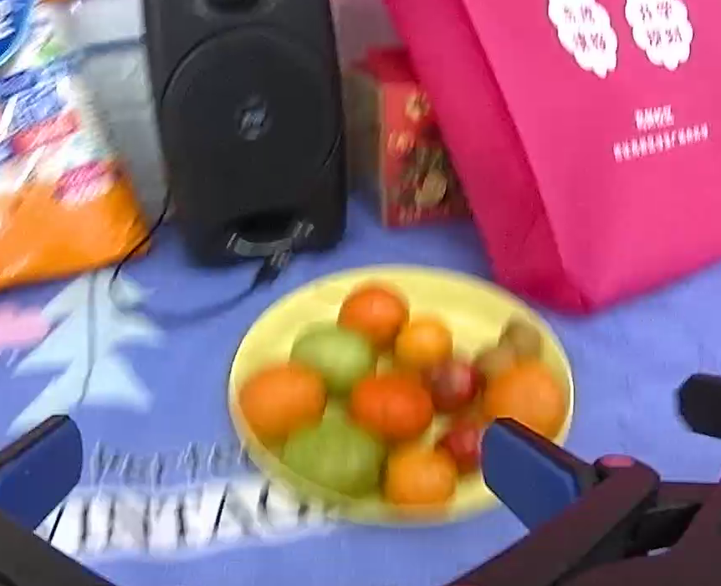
**Pick the farther one: the surface at (208, 351) or the surface at (398, 495).**
the surface at (208, 351)

**Checking: how far is the surface at (101, 465) from my camera right now (mm)?**
277 mm

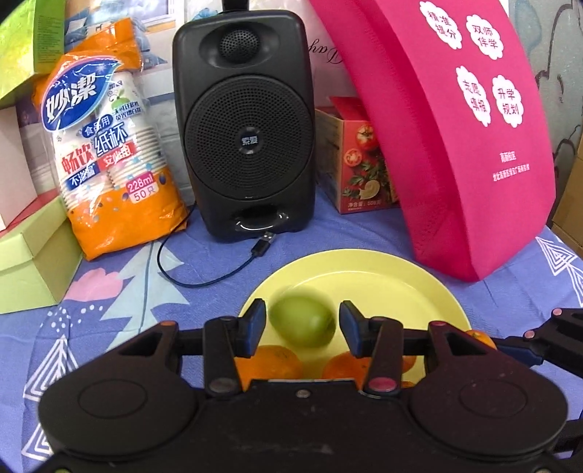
**Checking: how far is the surface at (358, 63) from my camera right now (mm)?**
225 mm

